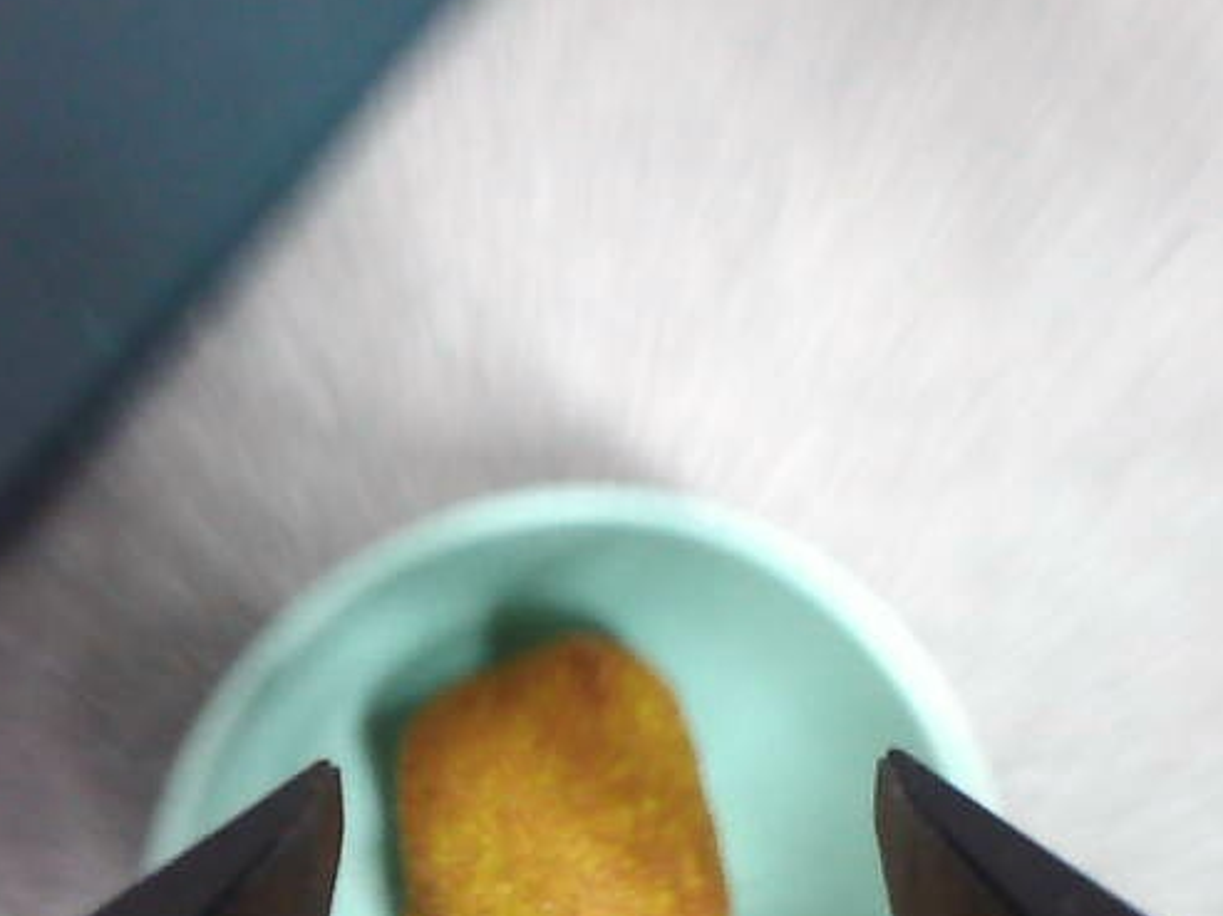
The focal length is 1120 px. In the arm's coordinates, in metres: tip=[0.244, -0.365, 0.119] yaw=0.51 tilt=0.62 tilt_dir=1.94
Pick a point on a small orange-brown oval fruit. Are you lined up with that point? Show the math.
Small orange-brown oval fruit: pixel (564, 865)
Going straight down, the gripper lands at: (591, 794)
Gap right in the image ≈ -0.004 m
Gap up in the image ≈ -0.010 m
Image right, in the arm's axes = (cos(yaw), sin(yaw)) = (cos(0.51), sin(0.51)) = (0.873, 0.488)
Image up, in the arm's axes = (-sin(yaw), cos(yaw)) = (-0.488, 0.873)
Move = gap right × image right + gap up × image up = -0.004 × (0.873, 0.488) + (-0.010) × (-0.488, 0.873) = (0.001, -0.011) m
Target = tip + move = (0.244, -0.365) + (0.001, -0.011) = (0.245, -0.376) m
Length of the move = √(0.001² + (-0.011)²) = 0.011 m
Lined up (within 0.02 m)? 0.011 < 0.02, so yes
